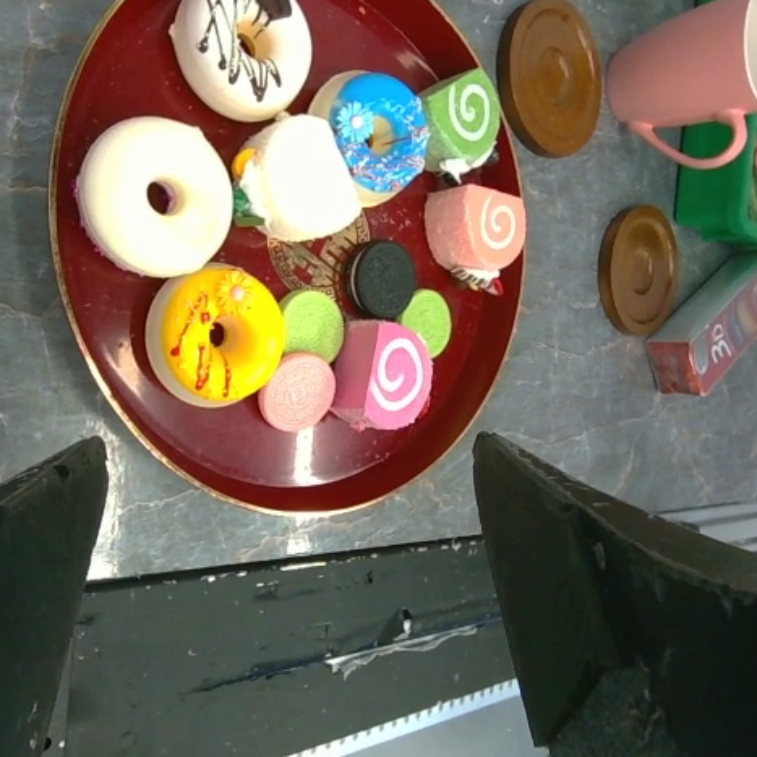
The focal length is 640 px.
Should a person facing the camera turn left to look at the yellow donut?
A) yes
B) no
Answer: B)
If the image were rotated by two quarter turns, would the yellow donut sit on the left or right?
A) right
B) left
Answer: A)
